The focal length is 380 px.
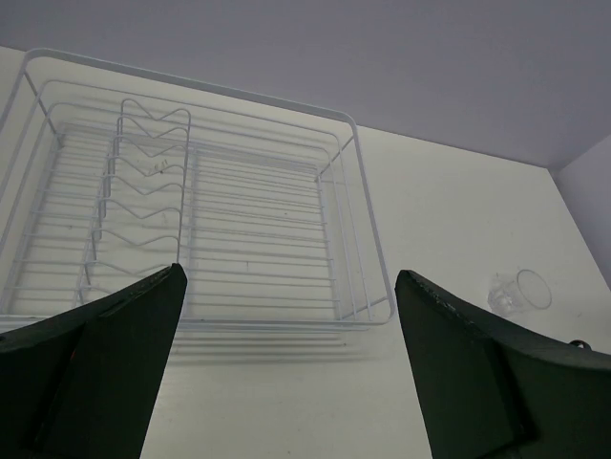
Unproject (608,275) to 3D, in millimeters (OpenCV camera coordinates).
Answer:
(640, 92, 777)

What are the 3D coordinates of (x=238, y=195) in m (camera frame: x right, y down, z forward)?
(-0.095, -0.053, 0.542)

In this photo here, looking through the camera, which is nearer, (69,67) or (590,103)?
(69,67)

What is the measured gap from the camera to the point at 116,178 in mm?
489

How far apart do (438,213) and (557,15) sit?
1.125 ft

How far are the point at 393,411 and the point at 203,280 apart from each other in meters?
0.286

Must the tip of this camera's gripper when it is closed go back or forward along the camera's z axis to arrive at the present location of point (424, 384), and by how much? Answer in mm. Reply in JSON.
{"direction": "back", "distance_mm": 34}

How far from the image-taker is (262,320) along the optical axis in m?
0.458

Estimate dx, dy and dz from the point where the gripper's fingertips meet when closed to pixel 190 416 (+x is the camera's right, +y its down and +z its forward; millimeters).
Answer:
(-112, 173, 235)

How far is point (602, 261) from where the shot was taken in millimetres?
796

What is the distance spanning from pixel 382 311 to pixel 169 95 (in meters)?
0.468

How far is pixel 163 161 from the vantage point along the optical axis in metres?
0.528

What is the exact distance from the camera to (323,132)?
67.3 cm

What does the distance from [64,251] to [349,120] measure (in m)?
0.471

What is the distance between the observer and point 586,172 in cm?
84.6

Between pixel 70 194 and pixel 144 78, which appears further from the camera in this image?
pixel 144 78

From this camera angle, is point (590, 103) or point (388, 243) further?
point (590, 103)

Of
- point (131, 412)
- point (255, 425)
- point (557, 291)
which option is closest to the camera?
point (131, 412)

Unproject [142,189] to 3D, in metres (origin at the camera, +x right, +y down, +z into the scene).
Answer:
(-0.214, -0.056, 0.494)

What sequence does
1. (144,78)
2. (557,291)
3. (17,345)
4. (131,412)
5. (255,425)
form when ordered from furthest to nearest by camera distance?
(557,291) > (144,78) > (255,425) > (131,412) > (17,345)

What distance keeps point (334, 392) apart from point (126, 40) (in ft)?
1.845

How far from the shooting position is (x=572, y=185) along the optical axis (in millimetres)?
875

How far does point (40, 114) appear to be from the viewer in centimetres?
49.7

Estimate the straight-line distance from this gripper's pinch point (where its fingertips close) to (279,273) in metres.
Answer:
0.356

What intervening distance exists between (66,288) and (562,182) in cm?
102.9

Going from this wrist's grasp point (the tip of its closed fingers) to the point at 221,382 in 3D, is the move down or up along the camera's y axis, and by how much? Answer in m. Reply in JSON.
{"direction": "down", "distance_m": 0.148}

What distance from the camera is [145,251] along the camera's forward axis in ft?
1.491
